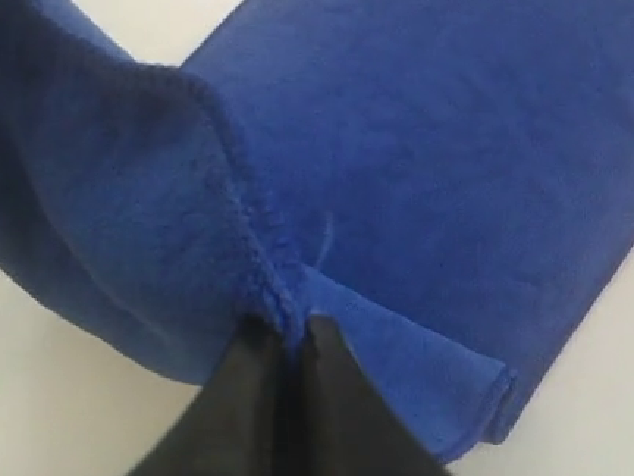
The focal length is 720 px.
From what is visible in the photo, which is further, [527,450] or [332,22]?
[332,22]

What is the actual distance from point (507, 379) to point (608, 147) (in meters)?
0.150

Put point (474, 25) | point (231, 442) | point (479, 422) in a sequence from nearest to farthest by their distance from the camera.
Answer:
point (231, 442) → point (479, 422) → point (474, 25)

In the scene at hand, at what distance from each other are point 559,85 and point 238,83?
7.94 inches

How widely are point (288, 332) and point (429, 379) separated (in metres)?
0.282

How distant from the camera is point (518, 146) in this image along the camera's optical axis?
1.409 feet

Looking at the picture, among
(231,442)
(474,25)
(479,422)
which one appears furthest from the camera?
(474,25)

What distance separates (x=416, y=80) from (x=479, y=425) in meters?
0.210

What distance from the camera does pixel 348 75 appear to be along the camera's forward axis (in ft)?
1.519

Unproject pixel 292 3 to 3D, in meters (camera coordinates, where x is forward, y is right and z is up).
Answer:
(0.492, -0.017, 0.163)

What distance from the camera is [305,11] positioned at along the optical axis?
0.488 meters

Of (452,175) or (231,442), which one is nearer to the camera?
(231,442)

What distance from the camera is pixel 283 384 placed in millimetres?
102

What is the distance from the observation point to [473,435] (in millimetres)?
368

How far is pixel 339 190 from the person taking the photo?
1.417 feet

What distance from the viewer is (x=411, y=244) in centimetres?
41.4

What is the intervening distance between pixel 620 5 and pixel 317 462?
0.458 metres

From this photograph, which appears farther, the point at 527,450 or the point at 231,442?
the point at 527,450

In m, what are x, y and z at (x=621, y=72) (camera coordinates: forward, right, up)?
(0.442, 0.184, 0.100)

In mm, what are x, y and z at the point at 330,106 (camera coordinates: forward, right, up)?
(455, 9, 83)

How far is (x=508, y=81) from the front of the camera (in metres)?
0.448

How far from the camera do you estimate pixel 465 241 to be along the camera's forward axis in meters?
0.411

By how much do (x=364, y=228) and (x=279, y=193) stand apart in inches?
2.23
